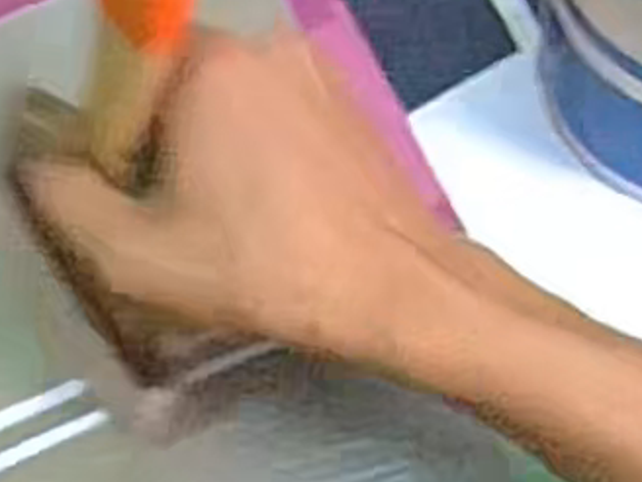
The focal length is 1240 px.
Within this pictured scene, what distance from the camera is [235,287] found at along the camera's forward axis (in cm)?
32.5

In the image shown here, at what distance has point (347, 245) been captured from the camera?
1.071 feet

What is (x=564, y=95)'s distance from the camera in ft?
2.03

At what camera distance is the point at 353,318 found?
32.3 centimetres

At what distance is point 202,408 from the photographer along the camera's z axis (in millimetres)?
444

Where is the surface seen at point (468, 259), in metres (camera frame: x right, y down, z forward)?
(0.041, 0.005, 0.338)

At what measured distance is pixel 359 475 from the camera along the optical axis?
17.31 inches

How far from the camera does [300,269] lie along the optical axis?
0.33m

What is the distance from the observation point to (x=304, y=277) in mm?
324

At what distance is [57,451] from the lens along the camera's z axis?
0.45 metres
